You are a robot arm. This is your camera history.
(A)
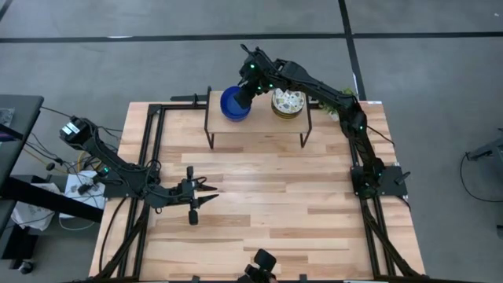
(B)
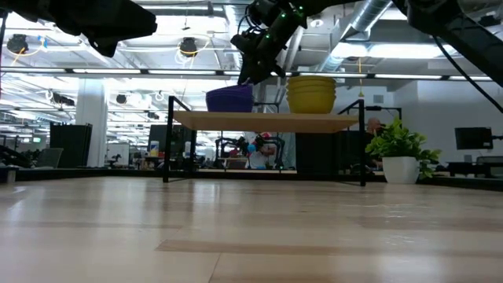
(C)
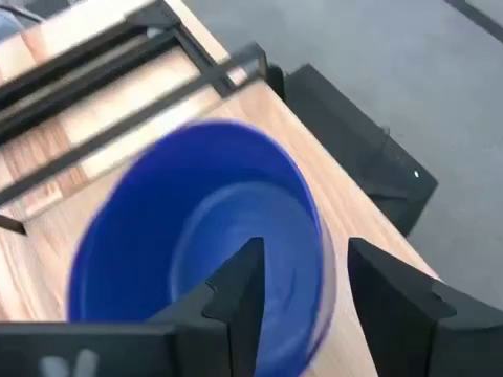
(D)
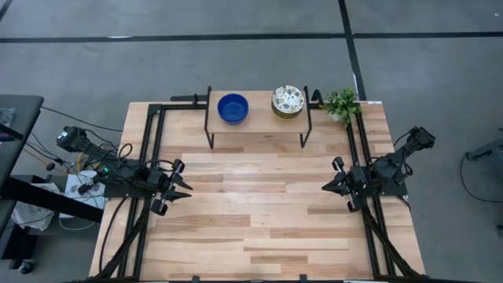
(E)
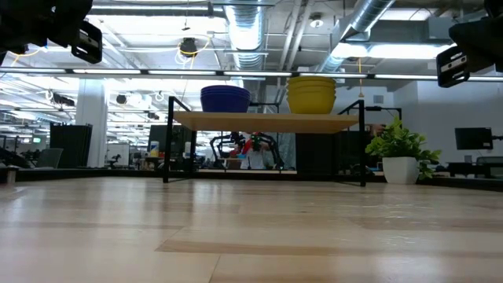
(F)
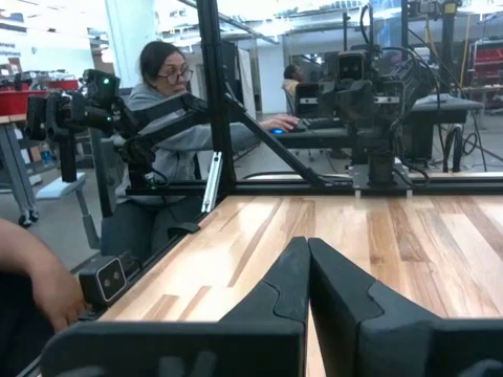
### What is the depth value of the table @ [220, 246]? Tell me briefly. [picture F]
Roughly 23 inches.

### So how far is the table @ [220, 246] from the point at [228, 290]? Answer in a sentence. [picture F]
My estimate is 5 inches.

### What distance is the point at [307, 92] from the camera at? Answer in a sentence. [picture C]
That's 34 inches.

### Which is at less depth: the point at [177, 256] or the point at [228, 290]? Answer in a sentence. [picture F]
Pretty sure it's the point at [228, 290].

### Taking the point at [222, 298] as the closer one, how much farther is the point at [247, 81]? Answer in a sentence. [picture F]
It's 131 inches farther away.

